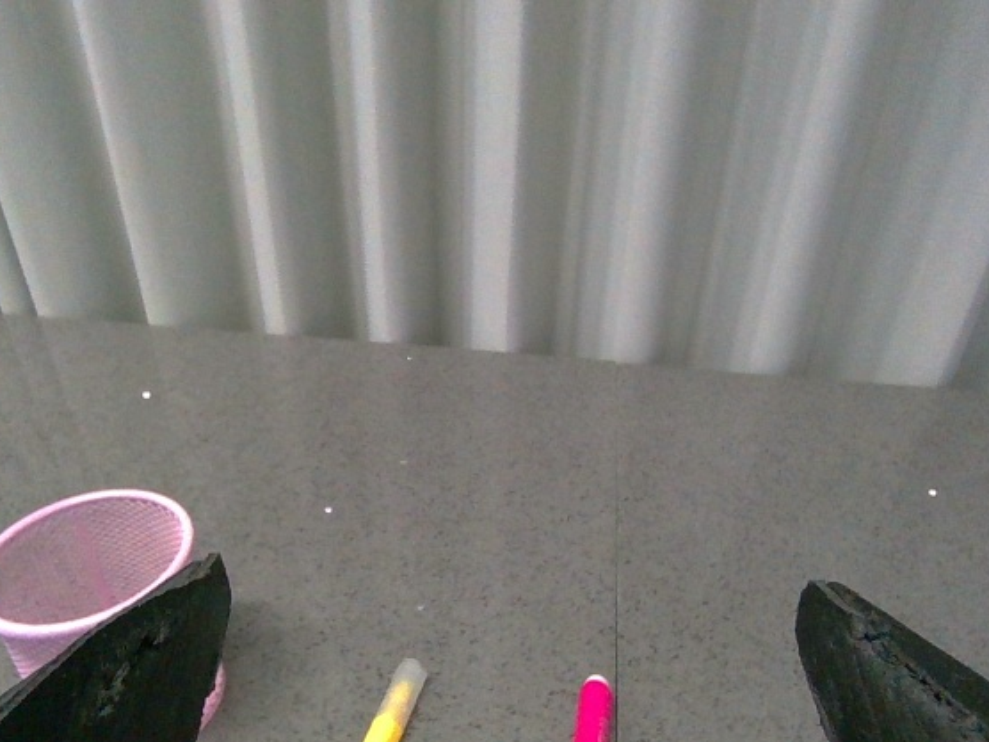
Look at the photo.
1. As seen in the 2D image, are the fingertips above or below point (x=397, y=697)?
In the 2D image, the fingertips are above point (x=397, y=697).
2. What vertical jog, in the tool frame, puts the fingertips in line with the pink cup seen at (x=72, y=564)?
The up/down move of the end effector in its own frame that lines it up with the pink cup seen at (x=72, y=564) is 5.9 inches down.
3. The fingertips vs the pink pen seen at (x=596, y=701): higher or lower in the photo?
The fingertips are higher in the photo.
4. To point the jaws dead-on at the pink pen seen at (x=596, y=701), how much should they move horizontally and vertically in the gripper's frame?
The offset is 2.3 inches right and 8.3 inches down.
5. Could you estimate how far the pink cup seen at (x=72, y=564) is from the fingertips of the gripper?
Around 11.9 inches to the pink cup seen at (x=72, y=564).
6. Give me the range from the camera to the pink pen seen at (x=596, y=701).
13.4 inches or so.
